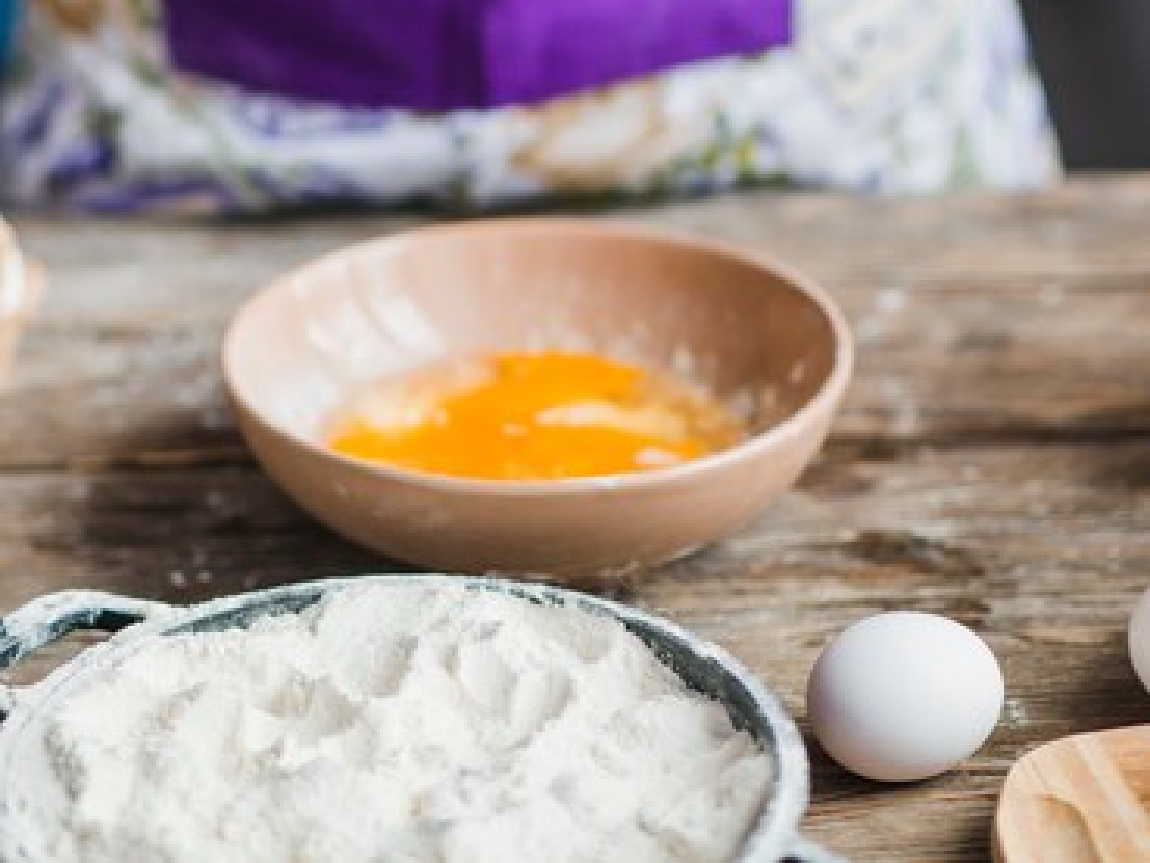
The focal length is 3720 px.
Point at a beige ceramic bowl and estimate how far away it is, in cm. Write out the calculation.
Pixel: (537, 313)
Opposite edges: (232, 387), (849, 375)
Size in pixels = sqrt((849 - 232)**2 + (387 - 375)**2) = 617 px
Real size ~ 19.6 cm
Depth = focal length * real size / size in pixels = 3720 * 19.6 / 617 = 118.2 cm
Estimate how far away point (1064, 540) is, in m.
1.121
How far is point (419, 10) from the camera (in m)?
1.422
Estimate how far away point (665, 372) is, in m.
1.201
